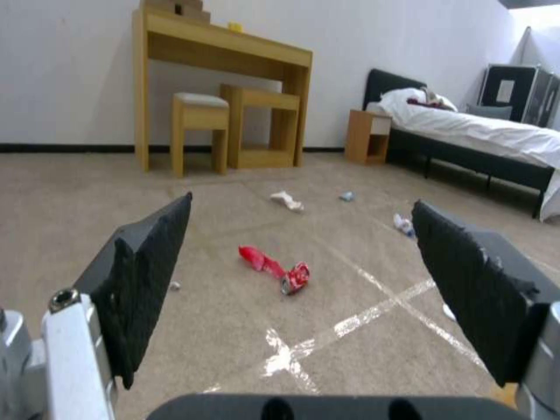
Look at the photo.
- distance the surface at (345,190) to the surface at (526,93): 4.6 m
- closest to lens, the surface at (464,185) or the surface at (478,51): the surface at (464,185)
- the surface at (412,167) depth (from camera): 3.4 m
